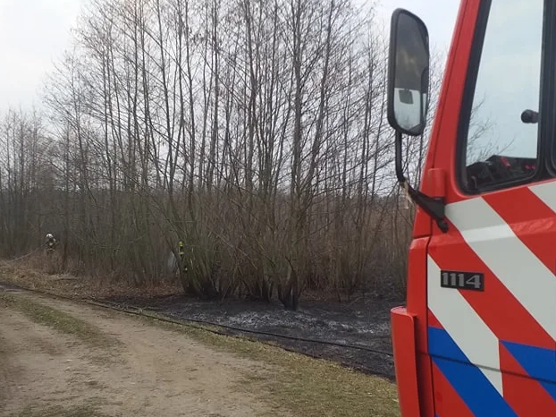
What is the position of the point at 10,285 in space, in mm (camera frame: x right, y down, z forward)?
(-9245, 2664, 20815)

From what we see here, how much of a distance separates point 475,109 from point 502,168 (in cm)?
27

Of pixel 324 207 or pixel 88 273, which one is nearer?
pixel 324 207

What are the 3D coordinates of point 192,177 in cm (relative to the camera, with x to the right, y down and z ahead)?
(-234, -84, 1684)

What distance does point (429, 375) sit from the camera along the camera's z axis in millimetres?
2234

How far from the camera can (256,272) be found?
1571 cm

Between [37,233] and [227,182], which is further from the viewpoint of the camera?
[37,233]

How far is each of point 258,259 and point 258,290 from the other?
38.3 inches

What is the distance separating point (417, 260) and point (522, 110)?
24.6 inches

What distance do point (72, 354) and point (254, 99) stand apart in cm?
814

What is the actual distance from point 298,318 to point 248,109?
517cm

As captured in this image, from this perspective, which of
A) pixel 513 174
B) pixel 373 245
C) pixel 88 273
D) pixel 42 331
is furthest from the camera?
pixel 88 273

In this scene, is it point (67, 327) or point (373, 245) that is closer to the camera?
point (67, 327)

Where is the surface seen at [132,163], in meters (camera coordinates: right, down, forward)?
(-4.49, -1.39, 18.98)

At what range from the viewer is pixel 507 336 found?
6.35 ft

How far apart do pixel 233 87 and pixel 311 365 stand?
908 centimetres

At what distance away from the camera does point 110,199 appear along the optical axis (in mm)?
22666

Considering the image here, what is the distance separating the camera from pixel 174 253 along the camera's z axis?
58.6 feet

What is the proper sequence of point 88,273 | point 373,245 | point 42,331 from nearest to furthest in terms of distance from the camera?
point 42,331 → point 373,245 → point 88,273

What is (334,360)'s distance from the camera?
28.6 ft

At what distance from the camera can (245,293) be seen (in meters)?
16.3

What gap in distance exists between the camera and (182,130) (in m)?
17.4

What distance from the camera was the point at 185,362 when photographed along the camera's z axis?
833cm
